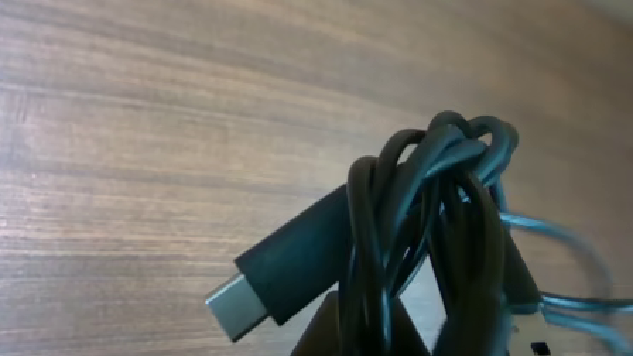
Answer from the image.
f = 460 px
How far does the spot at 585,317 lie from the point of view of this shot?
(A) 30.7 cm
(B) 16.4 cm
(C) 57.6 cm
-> (C)
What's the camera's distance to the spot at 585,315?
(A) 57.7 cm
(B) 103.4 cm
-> (A)
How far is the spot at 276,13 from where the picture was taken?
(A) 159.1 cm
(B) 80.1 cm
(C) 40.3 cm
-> (C)
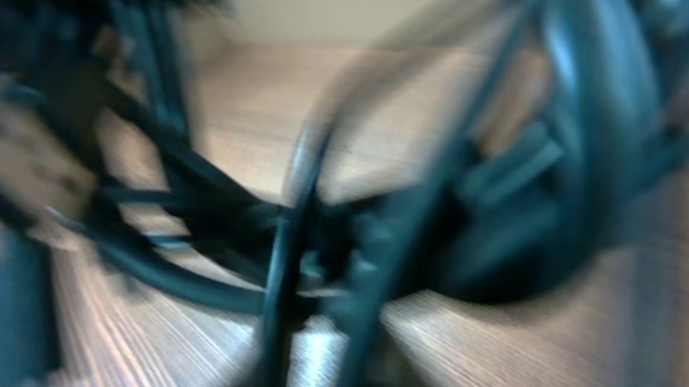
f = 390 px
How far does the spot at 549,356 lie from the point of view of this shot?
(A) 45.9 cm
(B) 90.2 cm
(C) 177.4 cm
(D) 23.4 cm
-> (D)
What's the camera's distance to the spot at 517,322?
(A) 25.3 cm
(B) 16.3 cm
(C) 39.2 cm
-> (A)
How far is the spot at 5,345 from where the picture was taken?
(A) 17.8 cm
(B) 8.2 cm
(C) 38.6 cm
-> (C)
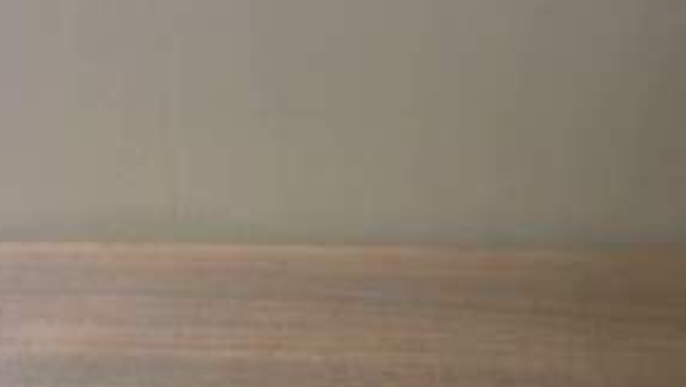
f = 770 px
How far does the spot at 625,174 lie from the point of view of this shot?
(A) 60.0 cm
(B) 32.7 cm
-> (A)
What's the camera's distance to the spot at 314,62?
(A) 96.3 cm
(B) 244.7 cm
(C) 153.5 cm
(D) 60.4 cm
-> (D)
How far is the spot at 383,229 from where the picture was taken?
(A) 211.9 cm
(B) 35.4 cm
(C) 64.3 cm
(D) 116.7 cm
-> (C)
